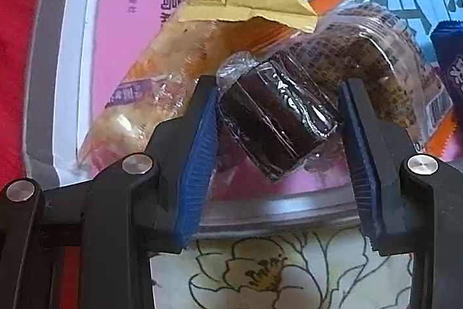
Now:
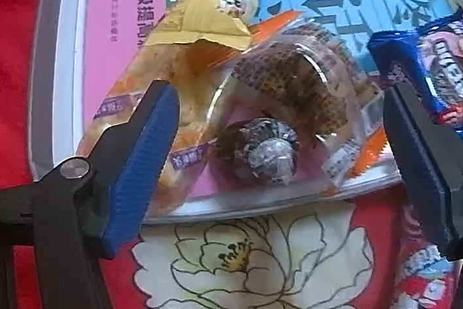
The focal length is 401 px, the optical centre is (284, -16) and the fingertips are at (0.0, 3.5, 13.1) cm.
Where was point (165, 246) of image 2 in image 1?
[184, 260]
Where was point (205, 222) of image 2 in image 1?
[234, 234]
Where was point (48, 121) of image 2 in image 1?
[49, 103]
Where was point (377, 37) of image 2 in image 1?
[443, 26]
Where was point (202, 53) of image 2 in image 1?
[246, 32]
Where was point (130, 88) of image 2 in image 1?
[153, 71]
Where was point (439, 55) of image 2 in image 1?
out of view
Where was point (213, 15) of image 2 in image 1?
out of view
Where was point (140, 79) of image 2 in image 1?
[165, 60]
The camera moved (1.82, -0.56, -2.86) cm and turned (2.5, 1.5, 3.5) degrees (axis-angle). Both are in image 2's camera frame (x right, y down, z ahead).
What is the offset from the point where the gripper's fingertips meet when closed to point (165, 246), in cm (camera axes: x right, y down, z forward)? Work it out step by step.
In image 1: (184, 260)
Lens distortion: large, but it has little effect on this depth
Without the rotation = (184, 260) rotated by (-2.5, -1.5, -3.5) degrees = (188, 295)
Shift in y = 295 - 246 = 49 px
Pixels from centre = 295 - (-16) = 311 px
Depth = (focal length × move down - pixels from centre × move ahead) / shift = (401 × (-0.56) - 311 × (-2.86)) / 49 = (-224.56 - (-889.46)) / 49 = 664.9 / 49 = 13.6 cm
Right of the camera ≈ -5.0 cm
Down from the camera ≈ 10.9 cm
Offset = (right, down, depth) - fingertips = (-5.0, 10.9, 13.6) - (0.0, 3.5, 13.1) = (-5.0, 7.4, 0.5) cm
Between the fingers? no
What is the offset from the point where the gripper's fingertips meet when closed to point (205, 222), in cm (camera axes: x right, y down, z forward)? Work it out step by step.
In image 1: (234, 234)
Lens distortion: large, but it has little effect on this depth
Without the rotation = (234, 234) rotated by (-2.5, -1.5, -3.5) degrees = (238, 263)
Shift in y = 263 - 222 = 41 px
Pixels from centre = 263 - (-16) = 279 px
Depth = (focal length × move down - pixels from centre × move ahead) / shift = (401 × (-0.56) - 279 × (-2.86)) / 41 = (-224.56 - (-797.94)) / 41 = 573.38 / 41 = 14.0 cm
Right of the camera ≈ -3.2 cm
Down from the camera ≈ 9.6 cm
Offset = (right, down, depth) - fingertips = (-3.2, 9.6, 14.0) - (0.0, 3.5, 13.1) = (-3.2, 6.1, 0.9) cm
Between the fingers? no
